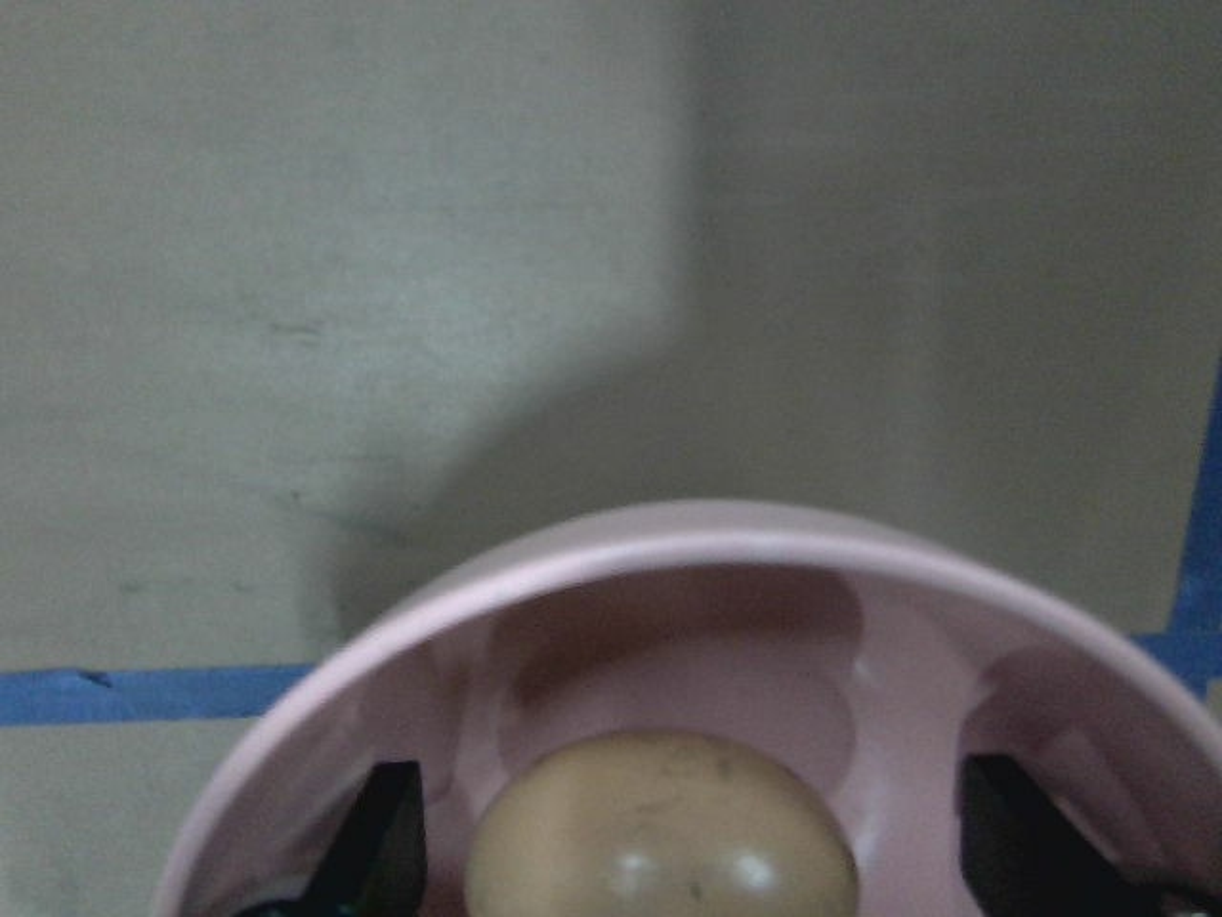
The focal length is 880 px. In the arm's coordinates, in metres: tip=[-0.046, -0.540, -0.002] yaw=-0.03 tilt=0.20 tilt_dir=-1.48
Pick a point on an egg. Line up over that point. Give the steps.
Egg: pixel (659, 822)
Going straight down, the gripper lands at: (684, 777)
Error right in the image ≈ -0.008 m
Error up in the image ≈ 0.020 m (measured parallel to the ground, though from here the point appears below the landing spot)
Image right, in the arm's axes = (cos(yaw), sin(yaw)) = (cos(-0.03), sin(-0.03)) = (1.000, -0.030)
Image up, in the arm's axes = (-sin(yaw), cos(yaw)) = (0.030, 1.000)
Move = error right × image right + error up × image up = -0.008 × (1.000, -0.030) + 0.020 × (0.030, 1.000) = (-0.007, 0.020) m
Goal = tip + move = (-0.046, -0.540) + (-0.007, 0.020) = (-0.053, -0.520) m
Distance to move = √((-0.007)² + 0.020²) = 0.021 m
Lined up already (within 0.02 m)? 0.021 ≥ 0.02, so no
